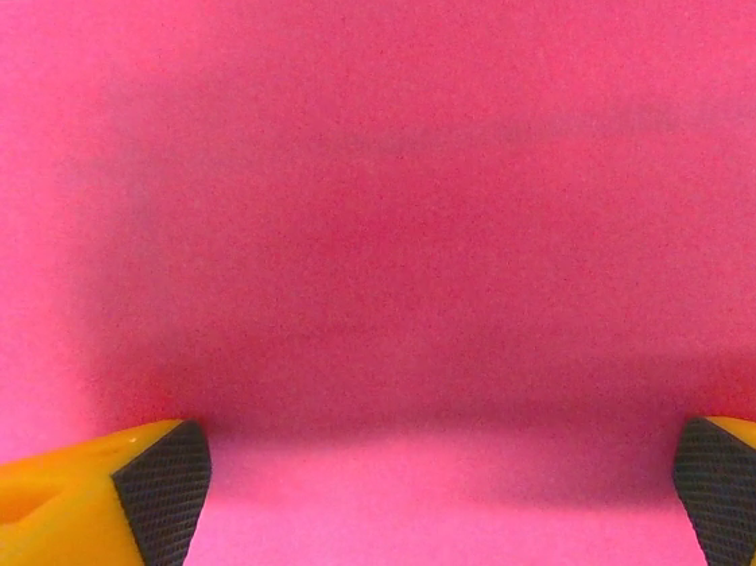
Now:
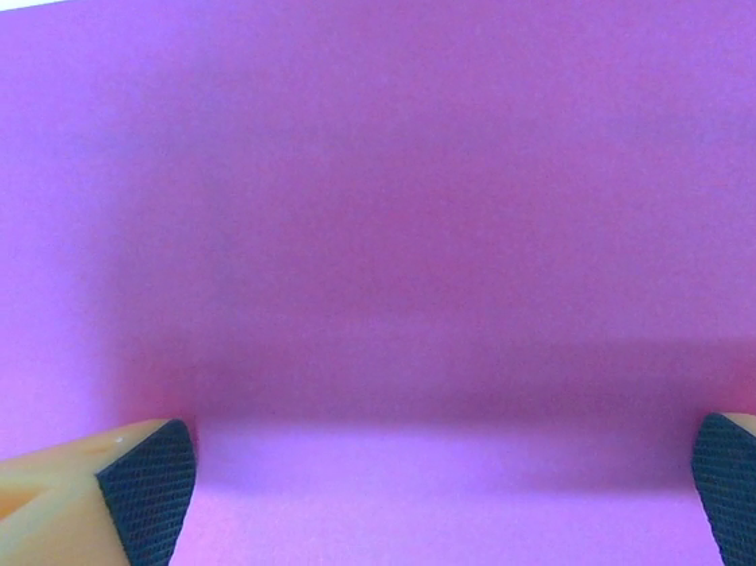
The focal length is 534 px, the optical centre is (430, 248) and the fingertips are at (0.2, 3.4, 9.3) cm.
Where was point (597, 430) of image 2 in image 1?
[578, 442]
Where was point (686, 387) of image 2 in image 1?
[664, 394]
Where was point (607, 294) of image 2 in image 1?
[578, 303]
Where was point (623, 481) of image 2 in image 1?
[609, 493]
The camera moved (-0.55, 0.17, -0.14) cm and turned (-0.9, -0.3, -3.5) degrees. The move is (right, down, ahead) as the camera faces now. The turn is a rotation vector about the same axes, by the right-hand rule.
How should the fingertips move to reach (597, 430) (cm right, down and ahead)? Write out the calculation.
In image 1: (578, 442)
Lens distortion: small
Corrected for the turn = (578, 442) rotated by (0.9, 0.3, 3.5) degrees = (568, 442)
Shift in x = 568 - 597 = -29 px
Pixels from centre = 568 - 430 = 138 px
Depth = (focal length * move right - pixels from centre * move ahead) / shift = (534 * (-0.55) - 138 * (-0.14)) / (-29) = (-293.7 - (-19.32)) / (-29) = -274.38 / (-29) = 9.5 cm
Right of the camera = (x - centre x) * depth / focal length = (597 - 430) * 9.5 / 534 = 3.0 cm
Down from the camera = (y - centre y) * depth / focal length = (430 - 248) * 9.5 / 534 = 3.2 cm
Offset = (right, down, depth) - fingertips = (3.0, 3.2, 9.5) - (0.2, 3.4, 9.3) = (2.8, -0.2, 0.2) cm
Is that point where the fingertips would close? maybe
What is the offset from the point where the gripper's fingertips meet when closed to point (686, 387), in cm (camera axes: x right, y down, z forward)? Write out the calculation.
In image 1: (664, 394)
Lens distortion: small
Corrected for the turn = (664, 394) rotated by (0.9, 0.3, 3.5) degrees = (657, 399)
Shift in x = 657 - 686 = -29 px
Pixels from centre = 657 - 430 = 227 px
Depth = (focal length * move right - pixels from centre * move ahead) / shift = (534 * (-0.55) - 227 * (-0.14)) / (-29) = (-293.7 - (-31.78)) / (-29) = -261.92 / (-29) = 9.0 cm
Right of the camera = (x - centre x) * depth / focal length = (686 - 430) * 9.0 / 534 = 4.3 cm
Down from the camera = (y - centre y) * depth / focal length = (387 - 248) * 9.0 / 534 = 2.3 cm
Offset = (right, down, depth) - fingertips = (4.3, 2.3, 9.0) - (0.2, 3.4, 9.3) = (4.1, -1.1, -0.3) cm
Is that point where the fingertips would close? maybe
